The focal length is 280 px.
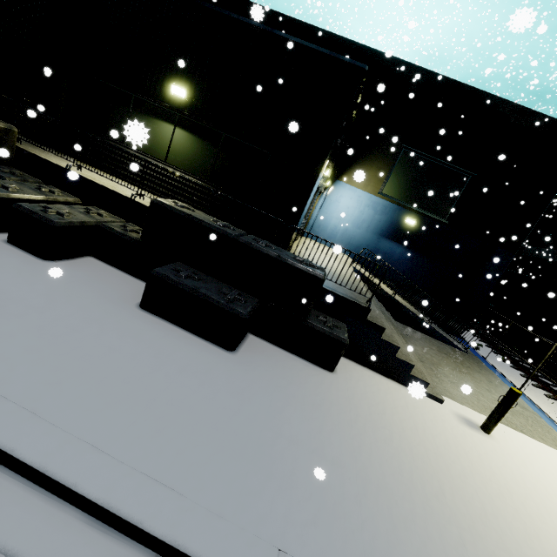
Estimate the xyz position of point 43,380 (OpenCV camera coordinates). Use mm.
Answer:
(-2620, 1142, 3111)

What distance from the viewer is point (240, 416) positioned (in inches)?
148

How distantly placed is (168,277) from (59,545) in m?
3.55

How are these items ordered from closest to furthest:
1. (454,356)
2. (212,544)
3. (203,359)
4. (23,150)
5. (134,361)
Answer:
(212,544) → (134,361) → (203,359) → (23,150) → (454,356)

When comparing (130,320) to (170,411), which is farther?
(130,320)

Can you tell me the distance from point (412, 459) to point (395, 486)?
2.74ft

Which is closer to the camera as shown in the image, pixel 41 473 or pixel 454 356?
pixel 41 473

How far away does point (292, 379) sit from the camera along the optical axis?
5062 mm

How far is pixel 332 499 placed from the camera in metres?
3.20

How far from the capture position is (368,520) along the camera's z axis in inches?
124

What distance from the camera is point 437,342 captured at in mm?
12266

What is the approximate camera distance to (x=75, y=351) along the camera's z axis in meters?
3.67

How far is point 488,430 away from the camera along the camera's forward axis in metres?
6.14

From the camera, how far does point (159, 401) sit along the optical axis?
3471mm

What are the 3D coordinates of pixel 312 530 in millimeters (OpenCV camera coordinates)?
(346, 2537, 2805)

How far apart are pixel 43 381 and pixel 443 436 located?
256 inches

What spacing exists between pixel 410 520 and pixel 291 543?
1.71 meters

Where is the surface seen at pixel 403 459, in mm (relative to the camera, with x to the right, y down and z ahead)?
(1925, 2797, 4293)

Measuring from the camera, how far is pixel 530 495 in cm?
477

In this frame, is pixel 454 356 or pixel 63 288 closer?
pixel 63 288

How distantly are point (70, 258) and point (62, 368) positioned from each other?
11.1 feet

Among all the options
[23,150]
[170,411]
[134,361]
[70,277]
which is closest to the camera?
[170,411]

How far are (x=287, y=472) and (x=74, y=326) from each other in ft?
11.7
